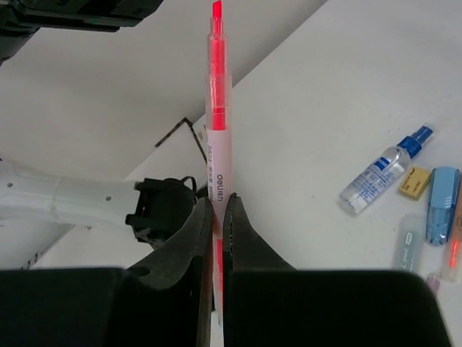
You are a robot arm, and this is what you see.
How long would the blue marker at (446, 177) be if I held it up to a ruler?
roughly 8.4 centimeters

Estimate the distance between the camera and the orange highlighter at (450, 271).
roughly 32.7 centimeters

